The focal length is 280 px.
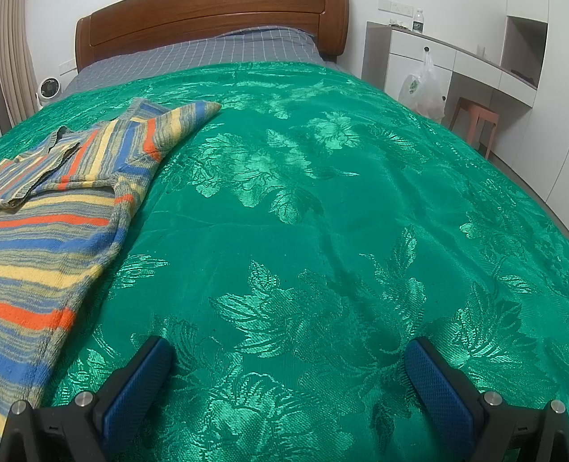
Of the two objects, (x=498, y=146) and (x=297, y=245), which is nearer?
(x=297, y=245)

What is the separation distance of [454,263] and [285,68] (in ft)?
2.260

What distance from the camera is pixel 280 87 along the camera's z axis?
0.418m

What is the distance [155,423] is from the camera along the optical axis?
0.072 meters

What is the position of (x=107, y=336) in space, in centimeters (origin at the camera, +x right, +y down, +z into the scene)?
(-7.8, 4.4, 9.7)

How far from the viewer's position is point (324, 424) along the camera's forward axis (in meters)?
0.076

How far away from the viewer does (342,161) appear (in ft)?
0.666

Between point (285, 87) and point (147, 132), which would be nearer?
point (147, 132)

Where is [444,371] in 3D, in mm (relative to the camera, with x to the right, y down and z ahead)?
(52, 44, 70)

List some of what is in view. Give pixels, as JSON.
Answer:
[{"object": "striped sweater", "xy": [29, 230]}]

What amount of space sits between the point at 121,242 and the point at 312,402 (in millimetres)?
124

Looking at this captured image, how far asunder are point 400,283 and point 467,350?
45 mm

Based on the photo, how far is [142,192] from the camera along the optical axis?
176mm

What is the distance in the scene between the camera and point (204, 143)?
0.241 metres

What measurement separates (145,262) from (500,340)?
0.583 feet

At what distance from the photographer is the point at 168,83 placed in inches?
22.71

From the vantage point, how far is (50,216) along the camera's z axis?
5.86 inches

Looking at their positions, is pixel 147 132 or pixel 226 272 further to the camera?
pixel 147 132
